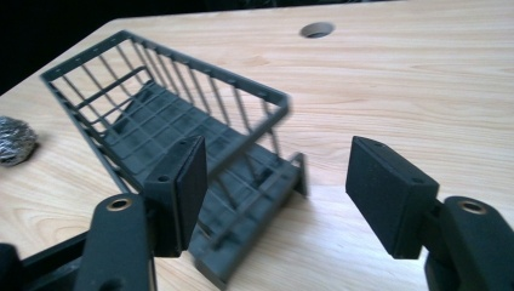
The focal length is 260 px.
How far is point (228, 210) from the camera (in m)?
0.180
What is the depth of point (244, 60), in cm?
37.8
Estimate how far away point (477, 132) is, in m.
0.214
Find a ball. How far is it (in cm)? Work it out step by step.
Position in the image: (16, 142)
Edges: (19, 120), (19, 163)
Apparent size = 163 − 120 = 43 px
Actual size ≈ 5.3 cm
Depth = focal length × actual size / apparent size = 260 × 5.3 / 43 = 32.0 cm
